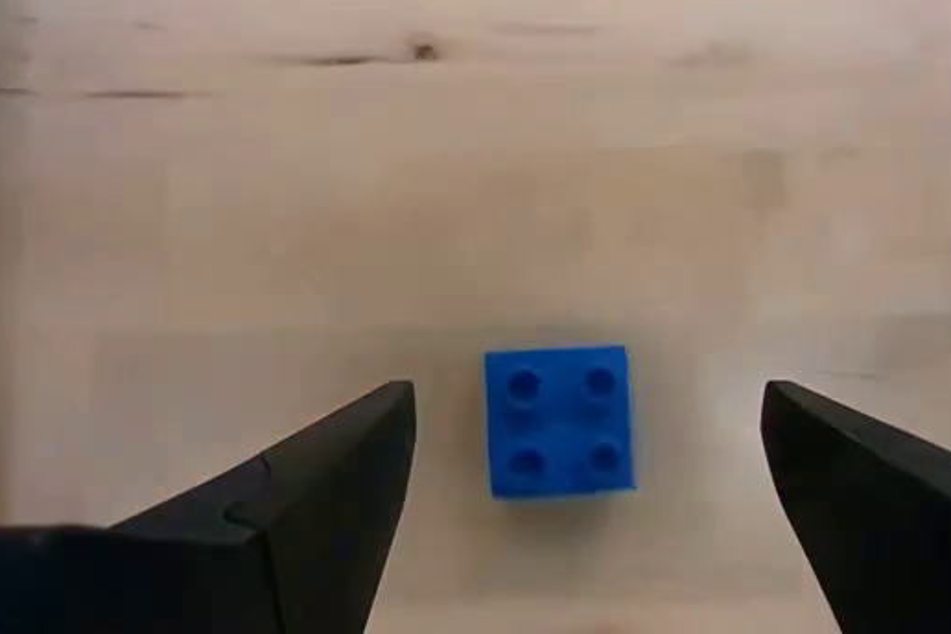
From the viewpoint of this photo, the small blue block near (559, 422) is 5 inches away.
To face the small blue block near (559, 422) head-on, the arm should shift in its camera frame down.
